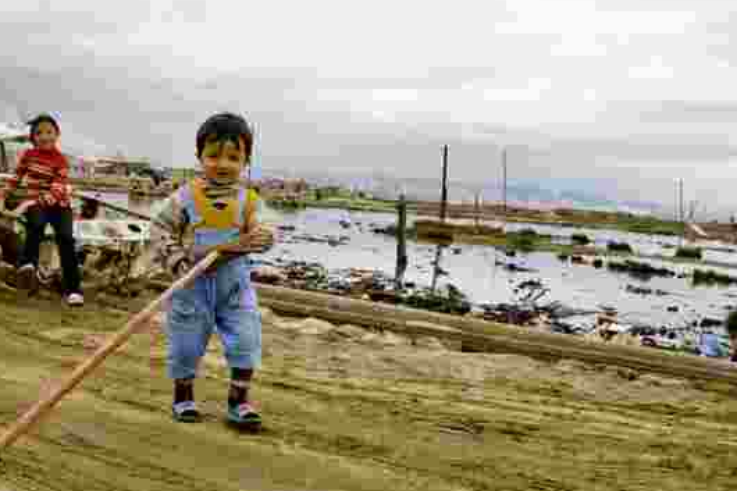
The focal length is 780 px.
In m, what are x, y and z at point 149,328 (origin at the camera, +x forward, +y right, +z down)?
(6.29, -1.82, 0.69)

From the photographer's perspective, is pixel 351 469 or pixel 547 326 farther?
pixel 547 326

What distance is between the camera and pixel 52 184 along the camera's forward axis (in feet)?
22.2

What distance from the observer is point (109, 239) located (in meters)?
7.59

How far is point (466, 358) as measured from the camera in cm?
628

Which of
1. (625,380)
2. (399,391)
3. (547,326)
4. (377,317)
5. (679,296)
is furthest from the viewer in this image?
(679,296)

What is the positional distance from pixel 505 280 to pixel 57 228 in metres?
13.7

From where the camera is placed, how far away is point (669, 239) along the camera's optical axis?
60.5 metres

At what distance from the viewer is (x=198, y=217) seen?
12.7 feet

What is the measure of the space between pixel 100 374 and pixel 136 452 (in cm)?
137

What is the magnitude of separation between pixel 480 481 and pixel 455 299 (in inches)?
302

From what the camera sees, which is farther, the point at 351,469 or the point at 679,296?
the point at 679,296

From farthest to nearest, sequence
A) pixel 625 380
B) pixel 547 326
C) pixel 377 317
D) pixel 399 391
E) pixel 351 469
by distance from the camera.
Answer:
pixel 547 326 > pixel 377 317 > pixel 625 380 > pixel 399 391 > pixel 351 469

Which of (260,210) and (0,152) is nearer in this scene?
(260,210)

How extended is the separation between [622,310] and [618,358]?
8.87 meters

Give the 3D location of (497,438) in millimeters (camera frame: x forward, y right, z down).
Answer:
(4041, 656, 1002)

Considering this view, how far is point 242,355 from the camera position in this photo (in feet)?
12.4

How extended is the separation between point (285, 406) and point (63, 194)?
12.1 feet

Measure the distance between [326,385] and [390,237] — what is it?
31.8 meters

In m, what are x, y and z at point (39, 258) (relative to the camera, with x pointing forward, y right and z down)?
(7.13, -3.12, 0.12)

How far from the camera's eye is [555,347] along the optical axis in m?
6.51

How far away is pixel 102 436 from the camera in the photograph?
3.45 metres

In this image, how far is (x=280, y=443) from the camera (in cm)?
363
